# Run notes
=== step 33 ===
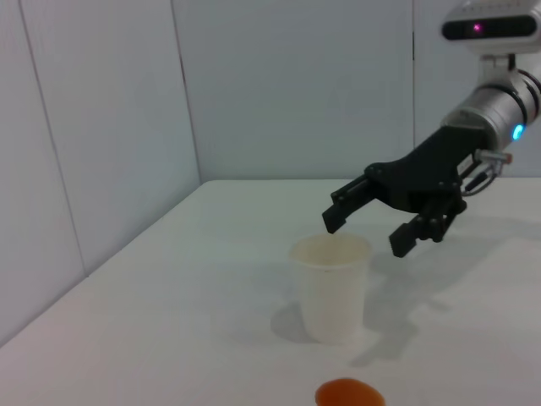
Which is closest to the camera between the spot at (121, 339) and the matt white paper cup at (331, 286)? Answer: It looks like the matt white paper cup at (331, 286) is nearer.
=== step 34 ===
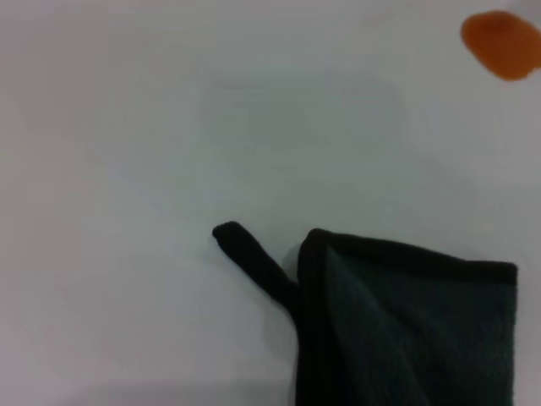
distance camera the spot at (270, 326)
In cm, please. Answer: 21.2 cm.
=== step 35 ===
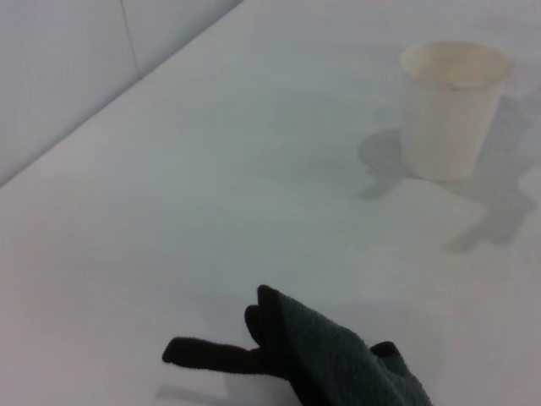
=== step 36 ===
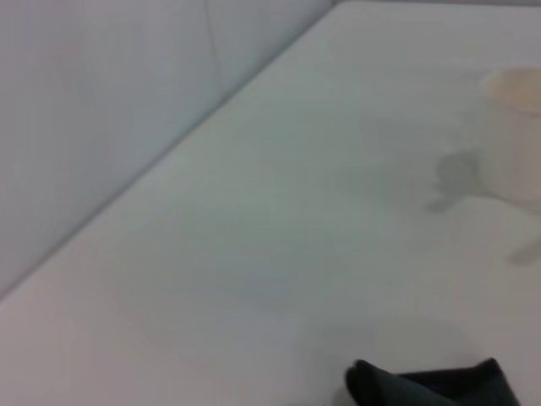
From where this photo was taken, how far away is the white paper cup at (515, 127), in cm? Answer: Approximately 35.4 cm.
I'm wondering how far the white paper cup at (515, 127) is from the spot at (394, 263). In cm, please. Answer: Close to 12.3 cm.
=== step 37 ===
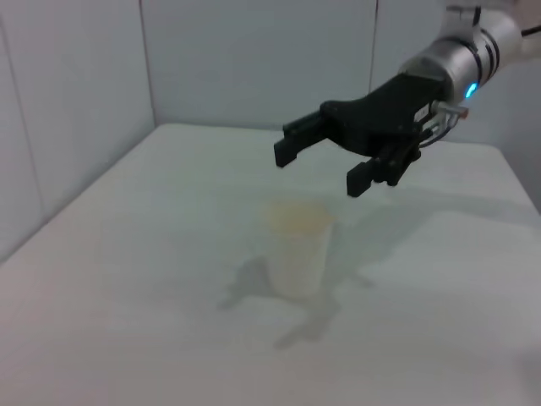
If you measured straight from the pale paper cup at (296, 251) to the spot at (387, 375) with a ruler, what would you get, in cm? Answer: Around 12.6 cm, point to point.
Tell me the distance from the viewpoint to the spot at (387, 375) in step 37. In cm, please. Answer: I'd estimate 42.0 cm.
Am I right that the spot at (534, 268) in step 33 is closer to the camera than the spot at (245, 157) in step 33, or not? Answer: yep
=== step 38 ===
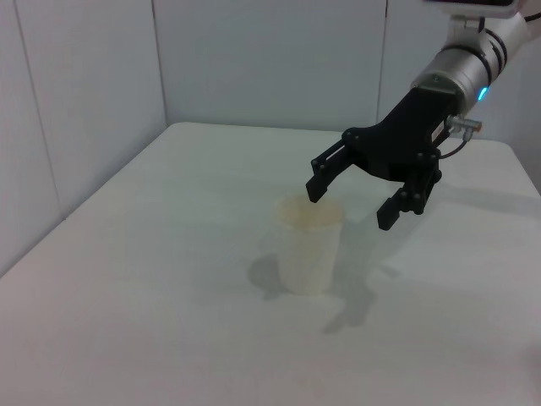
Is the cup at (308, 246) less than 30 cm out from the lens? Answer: nope
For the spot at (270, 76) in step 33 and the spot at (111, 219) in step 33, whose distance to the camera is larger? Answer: My answer is the spot at (270, 76) in step 33.
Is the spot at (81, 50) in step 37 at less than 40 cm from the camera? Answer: nope
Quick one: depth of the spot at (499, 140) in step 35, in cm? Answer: 42.3 cm or so.
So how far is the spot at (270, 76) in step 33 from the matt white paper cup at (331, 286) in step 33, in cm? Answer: Straight line: 52.6 cm.
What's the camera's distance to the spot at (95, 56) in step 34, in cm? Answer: It's 28.5 cm away.
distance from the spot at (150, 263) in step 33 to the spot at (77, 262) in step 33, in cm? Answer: It's about 8.6 cm.
